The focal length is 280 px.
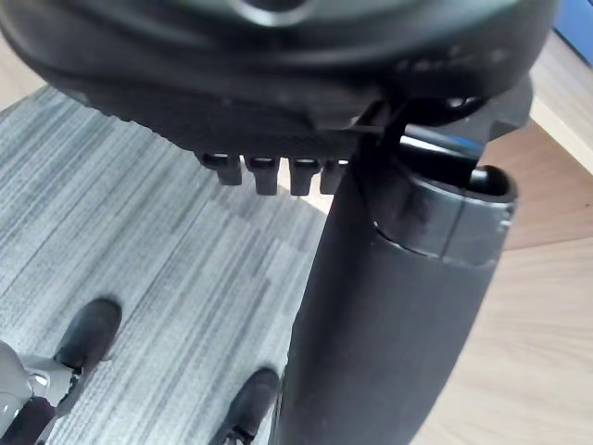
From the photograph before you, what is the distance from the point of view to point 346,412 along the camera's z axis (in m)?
0.051

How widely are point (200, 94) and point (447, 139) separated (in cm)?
4.0

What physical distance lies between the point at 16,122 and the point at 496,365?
930 mm

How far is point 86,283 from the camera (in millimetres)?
483

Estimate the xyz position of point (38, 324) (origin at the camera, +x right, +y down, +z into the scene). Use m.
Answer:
(-0.439, 0.145, 0.448)

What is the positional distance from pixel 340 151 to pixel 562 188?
54.4 cm

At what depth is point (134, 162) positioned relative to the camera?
54.8cm

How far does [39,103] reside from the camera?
1.666ft

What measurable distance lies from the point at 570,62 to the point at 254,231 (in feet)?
1.791

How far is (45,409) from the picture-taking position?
0.769 ft

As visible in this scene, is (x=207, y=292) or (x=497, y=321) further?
(x=207, y=292)

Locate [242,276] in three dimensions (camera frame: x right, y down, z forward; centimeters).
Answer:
(-13.6, 8.5, 57.8)

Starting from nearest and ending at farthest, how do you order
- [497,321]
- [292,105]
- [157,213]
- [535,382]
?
[292,105] → [535,382] → [497,321] → [157,213]

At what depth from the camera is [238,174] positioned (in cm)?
14.4

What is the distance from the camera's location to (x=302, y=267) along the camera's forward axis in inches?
24.75

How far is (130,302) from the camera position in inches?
19.69

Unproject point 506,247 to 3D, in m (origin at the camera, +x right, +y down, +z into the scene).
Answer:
(0.361, 0.020, 0.500)

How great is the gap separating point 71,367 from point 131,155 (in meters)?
0.381

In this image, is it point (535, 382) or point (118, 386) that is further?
point (118, 386)

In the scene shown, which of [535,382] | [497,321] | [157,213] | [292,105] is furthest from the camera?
[157,213]

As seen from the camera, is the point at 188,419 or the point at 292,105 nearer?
the point at 292,105

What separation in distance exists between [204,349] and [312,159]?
1.723 ft

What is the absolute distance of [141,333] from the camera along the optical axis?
49.7 centimetres
